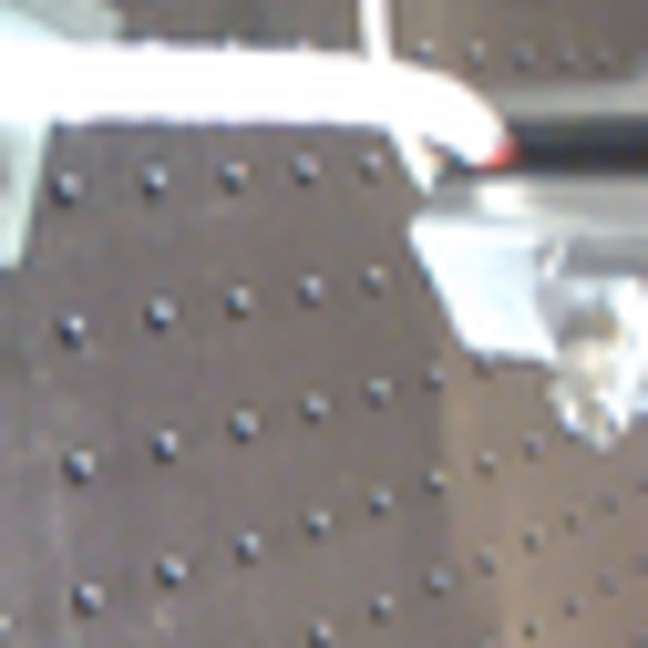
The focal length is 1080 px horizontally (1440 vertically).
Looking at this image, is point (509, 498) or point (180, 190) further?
point (509, 498)

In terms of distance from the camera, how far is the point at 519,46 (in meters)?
0.347

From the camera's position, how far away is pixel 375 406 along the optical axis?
1.017 feet

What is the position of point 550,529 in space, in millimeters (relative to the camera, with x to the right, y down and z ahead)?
(79, 54, 370)

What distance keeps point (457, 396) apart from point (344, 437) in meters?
0.048

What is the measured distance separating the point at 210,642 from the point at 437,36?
0.149 meters

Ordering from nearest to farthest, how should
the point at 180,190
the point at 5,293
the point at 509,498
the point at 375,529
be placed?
1. the point at 5,293
2. the point at 180,190
3. the point at 375,529
4. the point at 509,498

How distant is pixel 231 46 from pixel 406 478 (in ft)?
0.365

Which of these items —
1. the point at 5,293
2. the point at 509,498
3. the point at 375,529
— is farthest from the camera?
the point at 509,498

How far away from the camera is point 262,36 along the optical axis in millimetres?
276

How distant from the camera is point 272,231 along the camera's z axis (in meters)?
0.281

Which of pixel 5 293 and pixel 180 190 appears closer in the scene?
pixel 5 293

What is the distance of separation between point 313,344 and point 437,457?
0.058m

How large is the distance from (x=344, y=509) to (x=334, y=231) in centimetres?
5.9

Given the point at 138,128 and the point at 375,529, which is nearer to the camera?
the point at 138,128

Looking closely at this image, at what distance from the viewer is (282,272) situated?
28.4cm

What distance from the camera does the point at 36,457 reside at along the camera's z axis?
0.779 feet

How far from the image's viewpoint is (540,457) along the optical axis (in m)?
0.364

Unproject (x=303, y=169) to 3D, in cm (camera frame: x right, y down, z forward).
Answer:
(-0.6, -3.1, 29.2)

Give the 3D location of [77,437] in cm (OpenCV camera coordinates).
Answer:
(-5.7, 2.0, 24.5)

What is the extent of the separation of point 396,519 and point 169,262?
0.324 ft

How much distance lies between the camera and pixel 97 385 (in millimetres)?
248

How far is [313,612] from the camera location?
0.297 m
